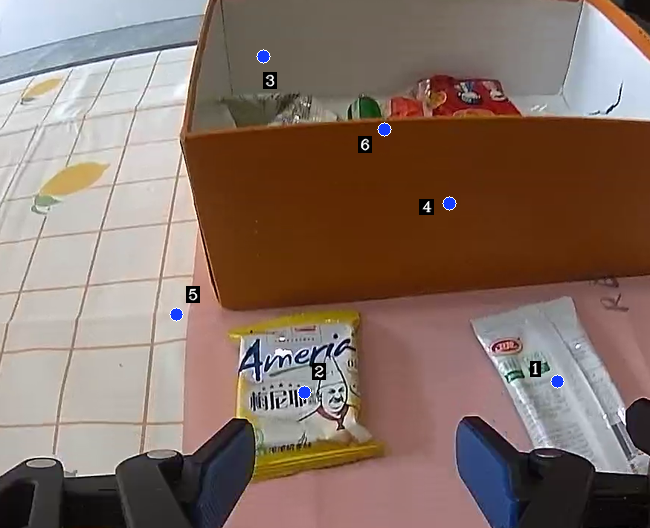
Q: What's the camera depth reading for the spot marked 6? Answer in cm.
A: Approximately 22.5 cm.
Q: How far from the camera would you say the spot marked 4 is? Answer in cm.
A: Approximately 25.8 cm.
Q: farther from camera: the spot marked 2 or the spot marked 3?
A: The spot marked 3.
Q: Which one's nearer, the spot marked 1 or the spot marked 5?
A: The spot marked 1.
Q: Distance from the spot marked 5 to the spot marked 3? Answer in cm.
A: Approximately 22.5 cm.
